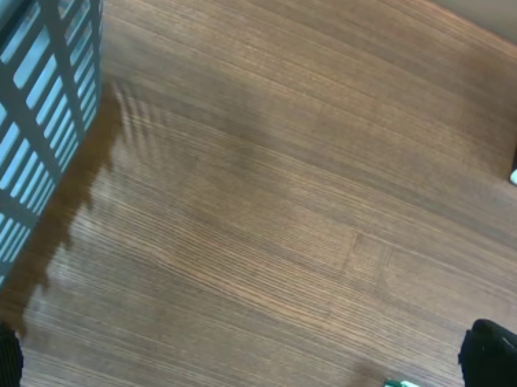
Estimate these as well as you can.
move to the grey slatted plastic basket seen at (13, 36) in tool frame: left: 75mm, then up: 53mm, then forward: 82mm
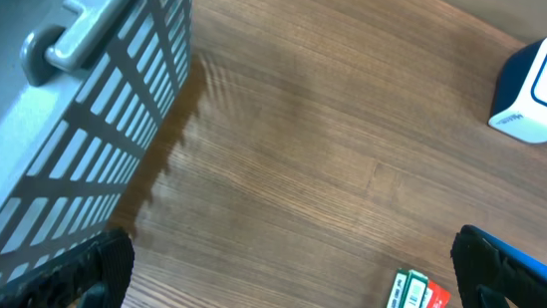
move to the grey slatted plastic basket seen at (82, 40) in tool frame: left: 75mm, then up: 50mm, then forward: 47mm
